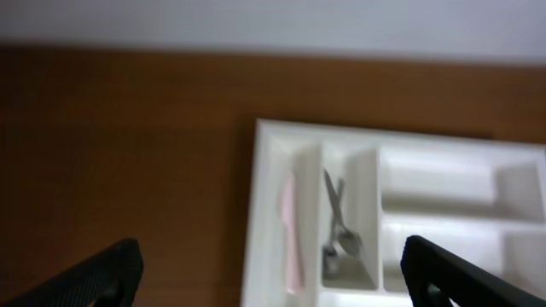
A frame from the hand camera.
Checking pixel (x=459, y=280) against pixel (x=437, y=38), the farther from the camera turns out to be pixel (x=437, y=38).
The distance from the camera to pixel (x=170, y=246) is 40 cm.
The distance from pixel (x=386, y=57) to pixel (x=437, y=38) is 8 cm.
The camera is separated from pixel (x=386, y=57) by 51 cm.
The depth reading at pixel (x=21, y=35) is 47 cm.
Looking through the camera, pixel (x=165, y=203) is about 42 cm away.
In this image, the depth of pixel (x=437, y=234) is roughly 43 cm.
